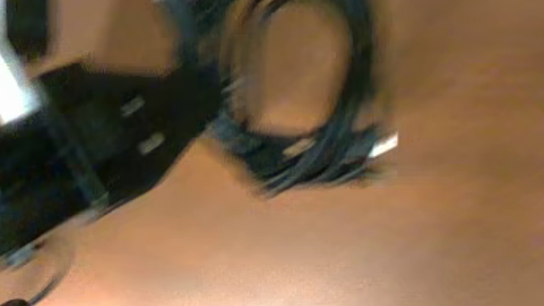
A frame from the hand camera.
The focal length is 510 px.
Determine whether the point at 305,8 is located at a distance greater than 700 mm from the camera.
no
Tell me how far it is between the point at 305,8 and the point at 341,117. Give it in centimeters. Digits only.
31.0
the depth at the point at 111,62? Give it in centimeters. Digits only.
89.4
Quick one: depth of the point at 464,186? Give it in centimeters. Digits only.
34.2
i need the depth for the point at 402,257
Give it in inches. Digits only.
14.3
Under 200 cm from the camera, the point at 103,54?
yes
